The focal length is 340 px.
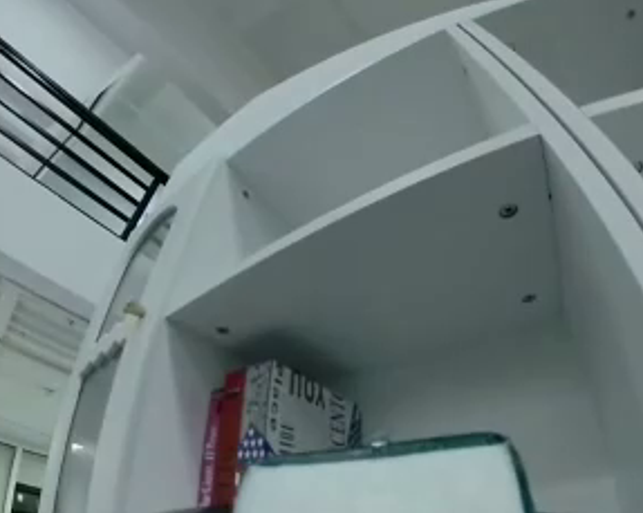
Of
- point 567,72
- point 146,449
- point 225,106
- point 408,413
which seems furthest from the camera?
point 225,106

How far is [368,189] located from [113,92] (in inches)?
155.75

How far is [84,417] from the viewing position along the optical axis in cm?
38.6

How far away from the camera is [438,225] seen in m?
0.26

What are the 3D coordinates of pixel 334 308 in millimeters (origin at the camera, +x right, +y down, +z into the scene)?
(13, 51, 343)

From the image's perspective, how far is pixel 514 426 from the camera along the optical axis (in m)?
0.28

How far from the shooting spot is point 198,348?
1.254ft

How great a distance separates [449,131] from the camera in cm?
51.7

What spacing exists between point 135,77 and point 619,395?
421.9 centimetres

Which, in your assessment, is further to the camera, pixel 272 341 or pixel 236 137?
pixel 236 137

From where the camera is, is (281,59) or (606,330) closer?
(606,330)

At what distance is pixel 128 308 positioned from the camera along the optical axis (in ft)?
1.21

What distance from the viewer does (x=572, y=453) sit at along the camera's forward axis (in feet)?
0.75

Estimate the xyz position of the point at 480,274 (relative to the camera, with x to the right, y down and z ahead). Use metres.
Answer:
(0.146, 0.011, 0.293)

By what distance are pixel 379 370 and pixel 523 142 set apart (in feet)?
1.07

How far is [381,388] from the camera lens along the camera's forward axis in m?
0.41

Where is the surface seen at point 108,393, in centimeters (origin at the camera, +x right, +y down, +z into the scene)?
(-26.1, 14.6, 36.0)

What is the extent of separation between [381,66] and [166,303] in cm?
41.5

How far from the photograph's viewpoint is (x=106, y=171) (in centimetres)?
227.8

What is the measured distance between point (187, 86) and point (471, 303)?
12.213ft

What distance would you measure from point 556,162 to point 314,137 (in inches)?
16.52

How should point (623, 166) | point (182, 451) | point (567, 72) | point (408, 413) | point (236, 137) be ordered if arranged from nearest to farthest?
point (623, 166), point (182, 451), point (408, 413), point (567, 72), point (236, 137)
